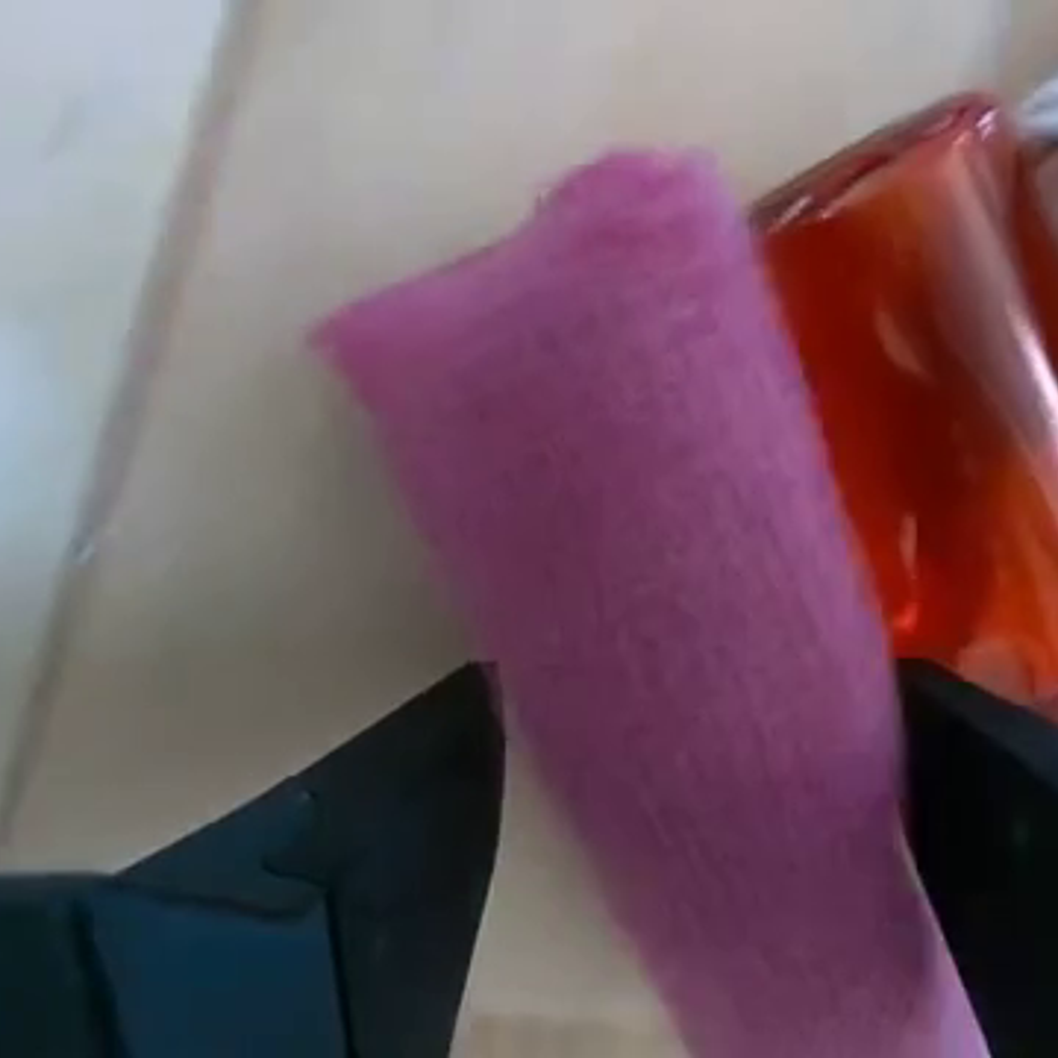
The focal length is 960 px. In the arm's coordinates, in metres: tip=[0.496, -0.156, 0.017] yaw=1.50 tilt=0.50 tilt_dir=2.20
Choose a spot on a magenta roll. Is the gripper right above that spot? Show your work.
Magenta roll: at (683, 589)
Spot straight below the gripper: (705, 705)
Gap right in the picture ≈ -0.013 m
Gap up in the picture ≈ 0.015 m
Picture right, in the arm's axes = (cos(yaw), sin(yaw)) = (cos(1.50), sin(1.50)) = (0.071, 0.997)
Picture up, in the arm's axes = (-sin(yaw), cos(yaw)) = (-0.997, 0.071)
Move = gap right · picture right + gap up · picture up = -0.013 · (0.071, 0.997) + 0.015 · (-0.997, 0.071) = (-0.016, -0.012) m
Goal = tip + move = (0.496, -0.156) + (-0.016, -0.012) = (0.480, -0.168) m
Distance to move = √((-0.016)² + (-0.012)²) = 0.02000 m
Lined up (within 0.02 m)? 0.02000 ≥ 0.02, so no
